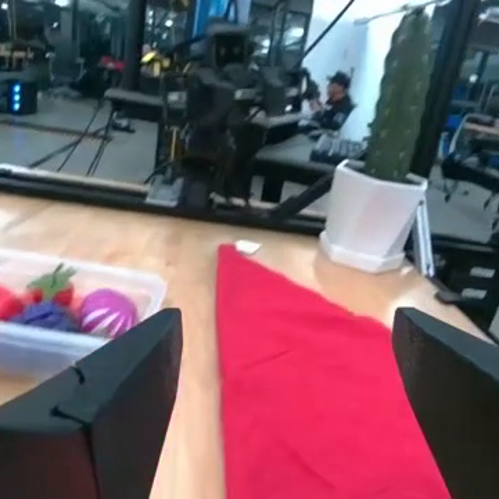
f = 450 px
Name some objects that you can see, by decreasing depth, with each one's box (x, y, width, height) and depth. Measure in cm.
- black computer tower: [0, 80, 37, 35]; 437.6 cm
- white plant pot: [320, 161, 107, 112]; 62.4 cm
- green cactus: [363, 10, 69, 172]; 59.7 cm
- red strawberry: [25, 263, 50, 43]; 37.3 cm
- red cloth: [216, 245, 233, 254]; 35.4 cm

